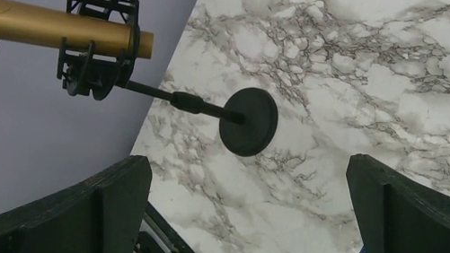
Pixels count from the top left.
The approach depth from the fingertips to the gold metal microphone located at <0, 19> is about 0.153 m.
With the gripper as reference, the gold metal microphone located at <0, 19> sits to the left.
